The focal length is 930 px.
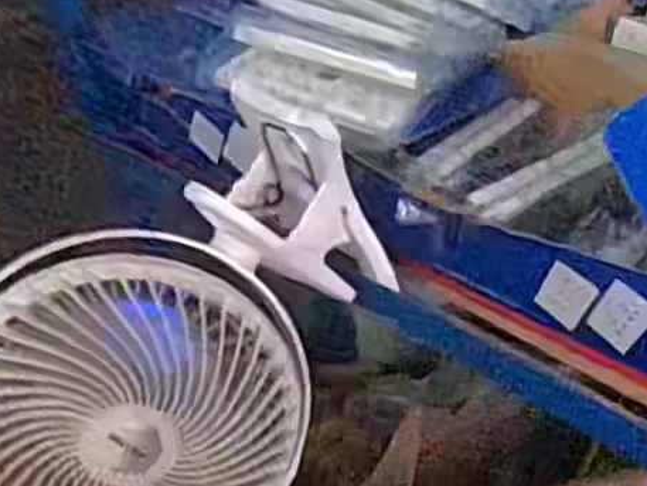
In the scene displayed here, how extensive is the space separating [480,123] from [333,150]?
0.13 metres

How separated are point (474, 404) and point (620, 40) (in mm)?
411

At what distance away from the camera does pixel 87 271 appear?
0.52m

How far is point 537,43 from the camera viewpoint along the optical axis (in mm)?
656

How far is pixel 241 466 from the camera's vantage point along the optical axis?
0.54m

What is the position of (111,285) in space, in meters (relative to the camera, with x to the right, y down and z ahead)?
(-0.104, 0.024, 0.517)

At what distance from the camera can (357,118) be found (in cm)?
57.9

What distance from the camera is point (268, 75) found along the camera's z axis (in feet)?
2.06

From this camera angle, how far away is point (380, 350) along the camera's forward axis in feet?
3.17

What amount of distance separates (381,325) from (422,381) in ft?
0.23

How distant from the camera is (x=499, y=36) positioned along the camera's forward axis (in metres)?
0.66

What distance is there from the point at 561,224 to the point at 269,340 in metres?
0.19

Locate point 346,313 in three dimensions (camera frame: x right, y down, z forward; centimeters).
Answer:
(2.5, 7.3, 97.5)

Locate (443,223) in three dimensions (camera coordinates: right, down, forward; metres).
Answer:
(0.068, -0.011, 0.523)

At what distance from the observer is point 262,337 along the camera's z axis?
53.0 cm

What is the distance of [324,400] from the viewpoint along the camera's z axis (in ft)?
3.23

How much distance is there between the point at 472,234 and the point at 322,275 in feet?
0.36
